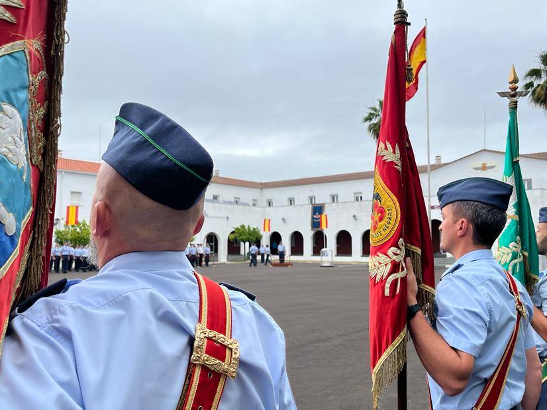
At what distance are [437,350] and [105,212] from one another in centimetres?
155

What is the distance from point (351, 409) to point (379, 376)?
283 cm

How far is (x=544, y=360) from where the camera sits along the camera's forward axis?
3.29 meters

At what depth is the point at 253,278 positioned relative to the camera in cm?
2187

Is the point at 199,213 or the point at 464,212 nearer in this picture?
the point at 199,213

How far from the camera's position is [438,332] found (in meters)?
2.21

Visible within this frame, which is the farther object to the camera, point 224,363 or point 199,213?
point 199,213

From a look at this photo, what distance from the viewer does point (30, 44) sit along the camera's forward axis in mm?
1135

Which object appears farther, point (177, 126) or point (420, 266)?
point (420, 266)

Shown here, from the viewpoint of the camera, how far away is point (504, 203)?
238cm

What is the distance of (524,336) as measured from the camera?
7.82 feet

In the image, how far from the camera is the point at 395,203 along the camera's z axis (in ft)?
8.56

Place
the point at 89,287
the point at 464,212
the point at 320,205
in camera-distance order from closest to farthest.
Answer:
the point at 89,287, the point at 464,212, the point at 320,205

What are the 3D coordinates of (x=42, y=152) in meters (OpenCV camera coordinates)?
(-0.61, -0.14, 1.26)

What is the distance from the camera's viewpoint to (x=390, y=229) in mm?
2582

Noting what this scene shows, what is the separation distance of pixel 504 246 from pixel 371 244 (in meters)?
1.82

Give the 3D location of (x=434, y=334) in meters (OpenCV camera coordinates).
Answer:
(0.74, 0.59, 2.18)

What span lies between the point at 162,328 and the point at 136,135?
0.51 meters

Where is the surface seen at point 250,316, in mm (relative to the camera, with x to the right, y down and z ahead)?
(-68, 330, 1410)

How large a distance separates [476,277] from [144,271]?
5.28ft

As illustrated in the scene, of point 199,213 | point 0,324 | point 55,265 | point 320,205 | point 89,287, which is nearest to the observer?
point 0,324

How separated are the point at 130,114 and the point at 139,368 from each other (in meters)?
0.69

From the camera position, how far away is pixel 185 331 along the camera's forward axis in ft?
3.98
